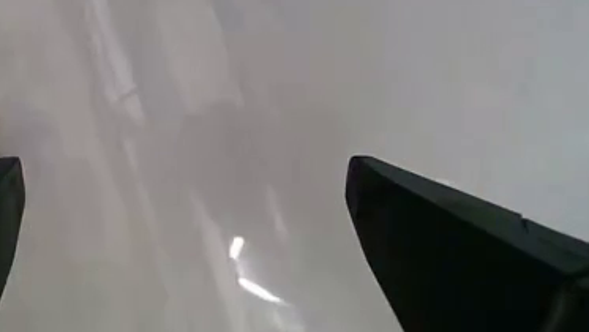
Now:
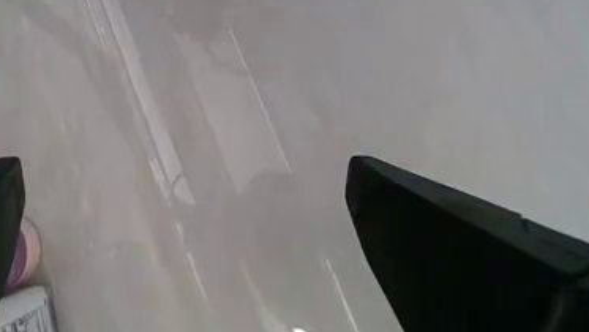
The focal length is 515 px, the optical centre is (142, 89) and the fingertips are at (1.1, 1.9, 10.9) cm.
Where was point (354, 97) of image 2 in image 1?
[312, 24]
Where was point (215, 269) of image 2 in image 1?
[163, 189]
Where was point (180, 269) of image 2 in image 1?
[127, 183]
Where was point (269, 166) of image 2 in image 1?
[223, 96]
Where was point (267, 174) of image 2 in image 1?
[221, 103]
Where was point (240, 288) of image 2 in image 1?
[187, 208]
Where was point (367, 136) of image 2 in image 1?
[321, 64]
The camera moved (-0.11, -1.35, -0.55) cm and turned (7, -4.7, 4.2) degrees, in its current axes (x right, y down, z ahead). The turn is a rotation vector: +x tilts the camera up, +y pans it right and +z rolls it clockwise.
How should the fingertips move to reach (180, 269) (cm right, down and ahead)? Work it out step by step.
Match in image 1: (127, 183)
Lens distortion: small
With the camera's turn undone = (127, 183) rotated by (-7, 4.7, -4.2) degrees = (179, 249)
Disparity in y = 249 - 269 = -20 px
Pixels from centre = 249 - 89 = 160 px
Depth = (focal length * move down - pixels from centre * move ahead) / disparity = (515 * (-1.35) - 160 * (-0.55)) / (-20) = (-695.25 - (-88)) / (-20) = -607.25 / (-20) = 30.4 cm
Right of the camera = (x - centre x) * depth / focal length = (180 - 142) * 30.4 / 515 = 2.2 cm
Down from the camera = (y - centre y) * depth / focal length = (269 - 89) * 30.4 / 515 = 10.6 cm
From the fingertips = (right, down, depth) - fingertips = (2.2, 10.6, 30.4) - (1.1, 1.9, 10.9) = (1.1, 8.7, 19.5) cm
Between the fingers? no
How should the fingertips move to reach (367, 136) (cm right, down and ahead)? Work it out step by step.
Match in image 1: (321, 64)
Lens distortion: small
With the camera's turn undone = (321, 64) rotated by (-7, 4.7, -4.2) degrees = (370, 112)
Disparity in y = 112 - 136 = -24 px
Pixels from centre = 112 - 89 = 23 px
Depth = (focal length * move down - pixels from centre * move ahead) / disparity = (515 * (-1.35) - 23 * (-0.55)) / (-24) = (-695.25 - (-12.65)) / (-24) = -682.6 / (-24) = 28.4 cm
Right of the camera = (x - centre x) * depth / focal length = (367 - 142) * 28.4 / 515 = 12.4 cm
Down from the camera = (y - centre y) * depth / focal length = (136 - 89) * 28.4 / 515 = 2.6 cm
From the fingertips = (right, down, depth) - fingertips = (12.4, 2.6, 28.4) - (1.1, 1.9, 10.9) = (11.3, 0.7, 17.5) cm
Between the fingers? no
